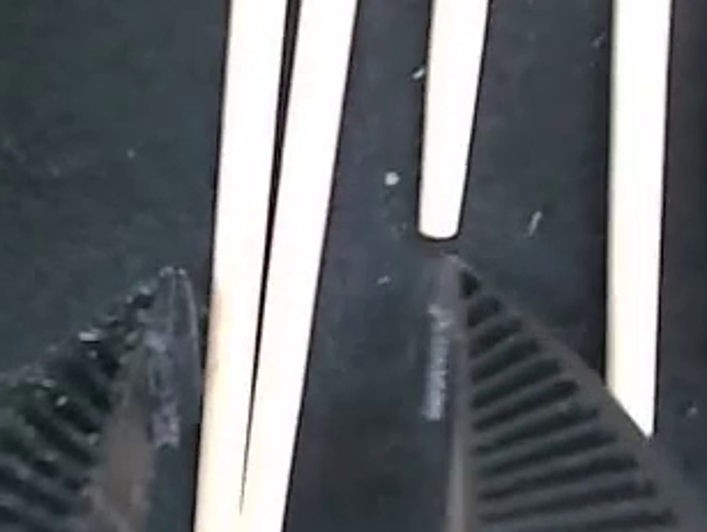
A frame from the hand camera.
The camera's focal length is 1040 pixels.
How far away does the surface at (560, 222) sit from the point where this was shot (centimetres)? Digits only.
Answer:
13.8
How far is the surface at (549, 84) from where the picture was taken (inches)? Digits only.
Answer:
5.2
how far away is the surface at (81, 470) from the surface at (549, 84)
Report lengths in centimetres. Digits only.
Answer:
7.3
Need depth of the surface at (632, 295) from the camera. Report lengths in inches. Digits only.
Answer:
5.6
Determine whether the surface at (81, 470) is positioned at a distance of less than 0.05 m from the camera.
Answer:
Nope.
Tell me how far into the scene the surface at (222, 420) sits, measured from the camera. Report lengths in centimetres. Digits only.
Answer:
13.9
